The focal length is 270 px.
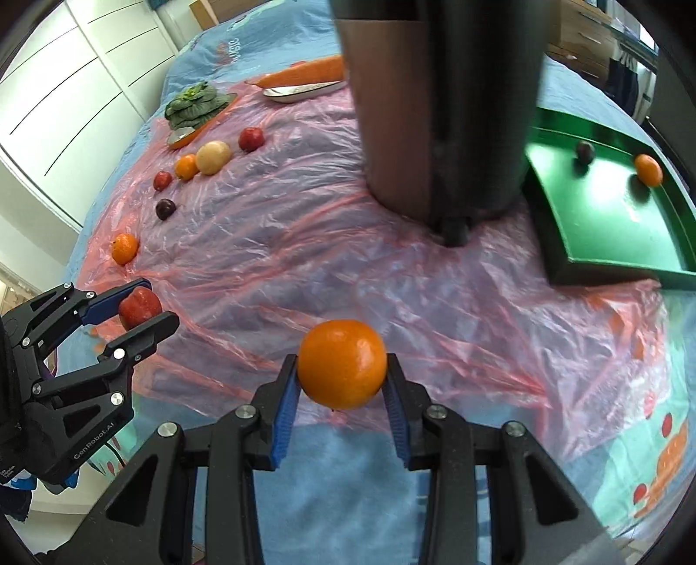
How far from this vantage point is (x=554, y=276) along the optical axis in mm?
141

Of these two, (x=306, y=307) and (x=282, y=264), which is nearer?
(x=306, y=307)

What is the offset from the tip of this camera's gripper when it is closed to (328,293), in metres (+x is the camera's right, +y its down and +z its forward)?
(-0.009, -0.035, 0.050)

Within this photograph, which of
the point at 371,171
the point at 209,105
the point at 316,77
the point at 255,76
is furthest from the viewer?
the point at 255,76

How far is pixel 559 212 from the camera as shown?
166mm

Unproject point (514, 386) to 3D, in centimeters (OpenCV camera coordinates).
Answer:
(10.2, 5.6, 12.5)

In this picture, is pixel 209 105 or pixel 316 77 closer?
pixel 316 77

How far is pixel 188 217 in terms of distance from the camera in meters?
0.270

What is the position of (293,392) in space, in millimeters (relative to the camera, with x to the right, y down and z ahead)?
(-19, 41, 101)

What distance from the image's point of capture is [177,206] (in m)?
0.295

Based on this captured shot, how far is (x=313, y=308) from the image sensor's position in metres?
0.178

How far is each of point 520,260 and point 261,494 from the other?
246 millimetres

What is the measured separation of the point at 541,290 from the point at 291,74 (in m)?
0.458

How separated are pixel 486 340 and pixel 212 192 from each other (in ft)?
1.017

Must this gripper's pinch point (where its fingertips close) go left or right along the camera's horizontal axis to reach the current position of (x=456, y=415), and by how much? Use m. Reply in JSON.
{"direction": "right", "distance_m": 0.036}

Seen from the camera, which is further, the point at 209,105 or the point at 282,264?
the point at 209,105

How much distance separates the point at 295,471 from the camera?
145mm

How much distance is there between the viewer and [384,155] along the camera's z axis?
16.9 centimetres

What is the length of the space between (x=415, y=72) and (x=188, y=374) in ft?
0.841

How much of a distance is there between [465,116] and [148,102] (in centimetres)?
167.2

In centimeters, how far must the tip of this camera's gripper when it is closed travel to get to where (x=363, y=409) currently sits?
4.5

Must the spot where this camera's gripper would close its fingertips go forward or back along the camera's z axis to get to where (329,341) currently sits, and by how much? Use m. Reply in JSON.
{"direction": "back", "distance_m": 0.028}

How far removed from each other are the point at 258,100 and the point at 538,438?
56.7 centimetres

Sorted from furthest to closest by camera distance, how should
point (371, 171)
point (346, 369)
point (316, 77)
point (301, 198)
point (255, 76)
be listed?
point (255, 76) > point (316, 77) > point (301, 198) > point (371, 171) > point (346, 369)

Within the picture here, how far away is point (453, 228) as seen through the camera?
17.4 centimetres

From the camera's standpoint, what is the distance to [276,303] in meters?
0.188

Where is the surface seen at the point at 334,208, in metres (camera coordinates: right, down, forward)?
(-0.005, -0.070, 0.218)
